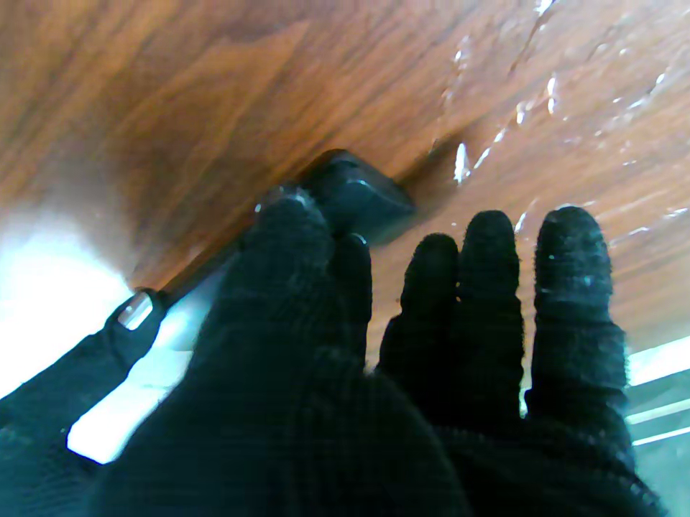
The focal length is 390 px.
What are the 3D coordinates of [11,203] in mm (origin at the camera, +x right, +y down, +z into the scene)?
(-110, -18, 132)

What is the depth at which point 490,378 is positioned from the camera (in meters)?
0.107

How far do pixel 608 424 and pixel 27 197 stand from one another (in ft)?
0.589

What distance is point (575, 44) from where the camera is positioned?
0.110m

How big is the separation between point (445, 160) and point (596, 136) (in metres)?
0.058

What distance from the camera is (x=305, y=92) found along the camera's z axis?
113 millimetres

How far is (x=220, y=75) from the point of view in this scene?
0.105 metres

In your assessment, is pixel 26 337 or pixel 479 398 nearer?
pixel 479 398

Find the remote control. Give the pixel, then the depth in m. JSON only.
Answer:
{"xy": [359, 194], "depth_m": 0.129}

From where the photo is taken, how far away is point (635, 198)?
0.178 metres

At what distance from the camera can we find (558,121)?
0.133 m

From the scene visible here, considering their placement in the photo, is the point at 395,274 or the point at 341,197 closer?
the point at 341,197

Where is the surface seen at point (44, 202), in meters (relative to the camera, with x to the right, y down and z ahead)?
(-0.100, -0.019, 0.133)

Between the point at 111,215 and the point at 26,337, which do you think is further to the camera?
the point at 26,337

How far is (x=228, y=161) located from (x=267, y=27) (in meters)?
0.046

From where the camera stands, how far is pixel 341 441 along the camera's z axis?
58 millimetres

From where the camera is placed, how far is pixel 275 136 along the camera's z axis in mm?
124

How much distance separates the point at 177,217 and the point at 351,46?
8.8 centimetres
